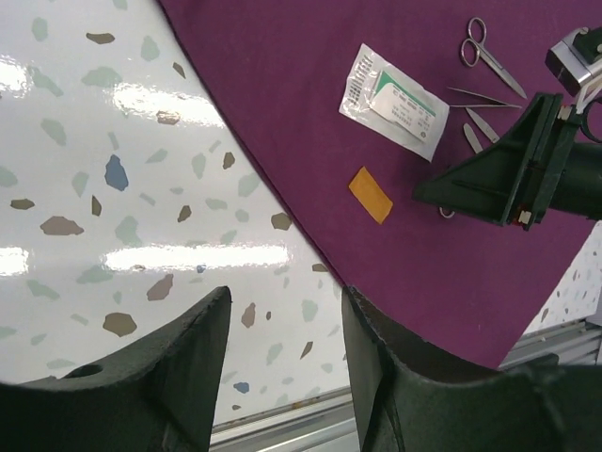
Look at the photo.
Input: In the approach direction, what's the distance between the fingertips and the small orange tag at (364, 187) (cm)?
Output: Still 16.5 centimeters.
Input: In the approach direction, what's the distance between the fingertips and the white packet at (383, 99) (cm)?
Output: Still 21.7 centimeters.
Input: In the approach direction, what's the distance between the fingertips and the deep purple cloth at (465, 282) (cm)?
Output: Still 16.5 centimeters.
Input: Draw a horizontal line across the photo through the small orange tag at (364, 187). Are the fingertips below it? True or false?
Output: True.
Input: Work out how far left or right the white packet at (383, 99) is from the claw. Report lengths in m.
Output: It comes to 0.077 meters right.
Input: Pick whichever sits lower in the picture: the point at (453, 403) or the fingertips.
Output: The point at (453, 403) is lower in the picture.
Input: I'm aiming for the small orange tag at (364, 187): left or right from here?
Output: It's right for the small orange tag at (364, 187).
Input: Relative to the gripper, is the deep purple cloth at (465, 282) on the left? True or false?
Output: false
